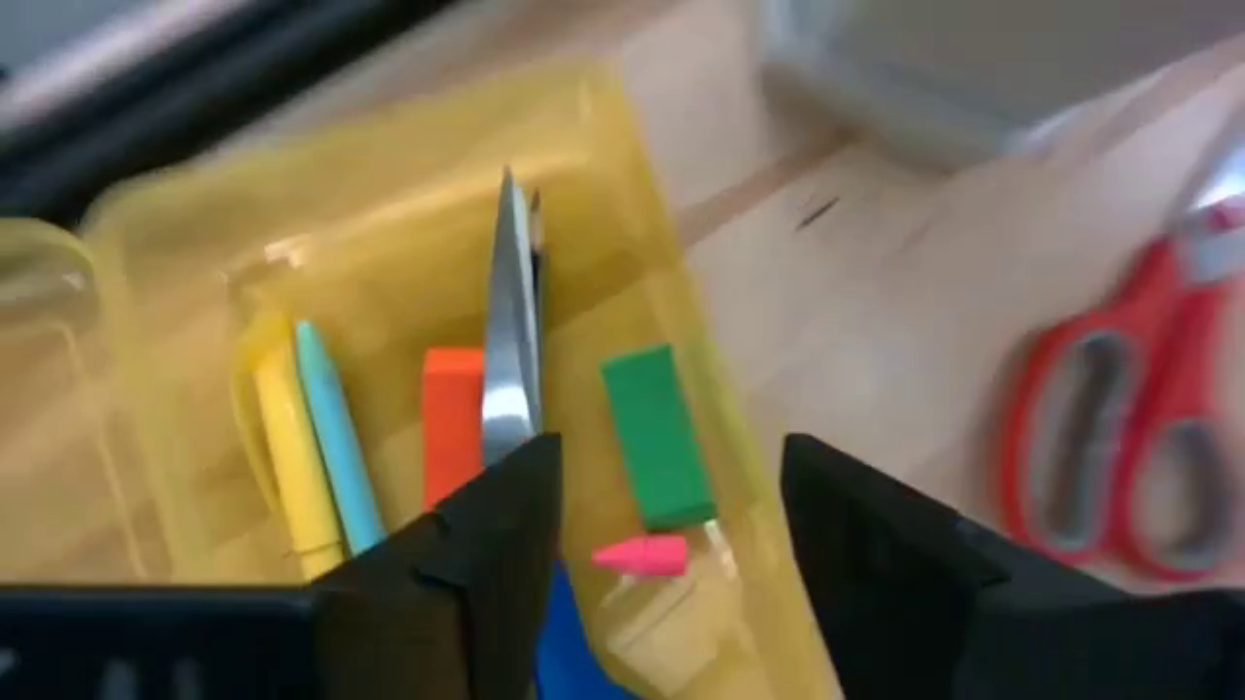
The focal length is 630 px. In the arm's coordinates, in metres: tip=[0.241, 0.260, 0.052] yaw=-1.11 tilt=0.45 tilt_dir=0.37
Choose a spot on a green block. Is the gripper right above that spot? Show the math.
Green block: pixel (652, 432)
Going straight down, the gripper lands at: (657, 449)
Error right in the picture ≈ -0.001 m
Error up in the picture ≈ 0.004 m
Picture right, in the arm's axes = (cos(yaw), sin(yaw)) = (cos(-1.11), sin(-1.11)) = (0.445, -0.896)
Picture up, in the arm's axes = (-sin(yaw), cos(yaw)) = (0.896, 0.445)
Move = error right * picture right + error up * picture up = -0.001 * (0.445, -0.896) + 0.004 * (0.896, 0.445) = (0.003, 0.003) m
New position = tip + move = (0.241, 0.260) + (0.003, 0.003) = (0.244, 0.263) m
Distance to move = sqrt(0.003^2 + 0.003^2) = 0.004 m
Lined up (within 0.02 m)? 0.004 < 0.02, so yes
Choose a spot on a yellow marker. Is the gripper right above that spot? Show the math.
Yellow marker: pixel (292, 438)
Going straight down, the gripper lands at: (657, 449)
Error right in the picture ≈ -0.092 m
Error up in the picture ≈ 0.003 m
Picture right, in the arm's axes = (cos(yaw), sin(yaw)) = (cos(-1.11), sin(-1.11)) = (0.445, -0.896)
Picture up, in the arm's axes = (-sin(yaw), cos(yaw)) = (0.896, 0.445)
Move = error right * picture right + error up * picture up = -0.092 * (0.445, -0.896) + 0.003 * (0.896, 0.445) = (-0.038, 0.084) m
New position = tip + move = (0.241, 0.260) + (-0.038, 0.084) = (0.203, 0.344) m
Distance to move = sqrt((-0.038)^2 + 0.084^2) = 0.092 m
Lined up (within 0.02 m)? 0.092 >= 0.02, so no
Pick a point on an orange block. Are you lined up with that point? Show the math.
Orange block: pixel (452, 420)
Going straight down, the gripper lands at: (657, 449)
Error right in the picture ≈ -0.053 m
Error up in the picture ≈ 0.008 m
Picture right, in the arm's axes = (cos(yaw), sin(yaw)) = (cos(-1.11), sin(-1.11)) = (0.445, -0.896)
Picture up, in the arm's axes = (-sin(yaw), cos(yaw)) = (0.896, 0.445)
Move = error right * picture right + error up * picture up = -0.053 * (0.445, -0.896) + 0.008 * (0.896, 0.445) = (-0.016, 0.051) m
New position = tip + move = (0.241, 0.260) + (-0.016, 0.051) = (0.225, 0.311) m
Distance to move = sqrt((-0.016)^2 + 0.051^2) = 0.053 m
Lined up (within 0.02 m)? 0.053 >= 0.02, so no
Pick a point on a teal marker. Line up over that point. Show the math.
Teal marker: pixel (339, 438)
Going straight down, the gripper lands at: (657, 449)
Error right in the picture ≈ -0.081 m
Error up in the picture ≈ 0.003 m
Picture right, in the arm's axes = (cos(yaw), sin(yaw)) = (cos(-1.11), sin(-1.11)) = (0.445, -0.896)
Picture up, in the arm's axes = (-sin(yaw), cos(yaw)) = (0.896, 0.445)
Move = error right * picture right + error up * picture up = -0.081 * (0.445, -0.896) + 0.003 * (0.896, 0.445) = (-0.033, 0.074) m
New position = tip + move = (0.241, 0.260) + (-0.033, 0.074) = (0.208, 0.334) m
Distance to move = sqrt((-0.033)^2 + 0.074^2) = 0.081 m
Already lined up (within 0.02 m)? 0.081 >= 0.02, so no
